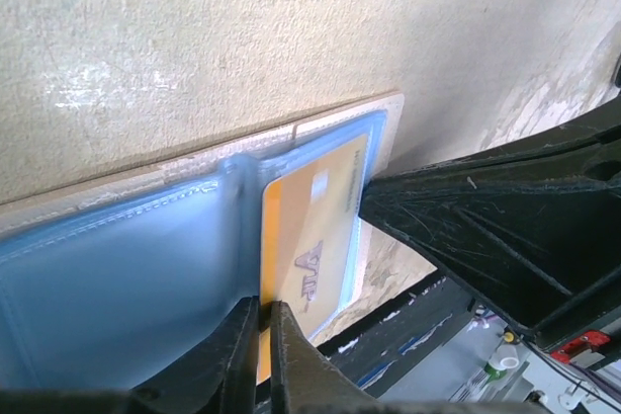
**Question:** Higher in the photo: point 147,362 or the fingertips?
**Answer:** The fingertips are higher in the photo.

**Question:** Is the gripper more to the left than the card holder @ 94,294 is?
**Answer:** no

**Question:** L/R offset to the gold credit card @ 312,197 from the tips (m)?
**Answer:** It comes to 0.016 m to the right.

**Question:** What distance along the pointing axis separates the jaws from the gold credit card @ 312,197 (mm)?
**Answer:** About 25 mm along the axis.

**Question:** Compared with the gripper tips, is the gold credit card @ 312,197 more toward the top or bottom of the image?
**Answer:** The gold credit card @ 312,197 is closer to the top edge than the gripper tips.

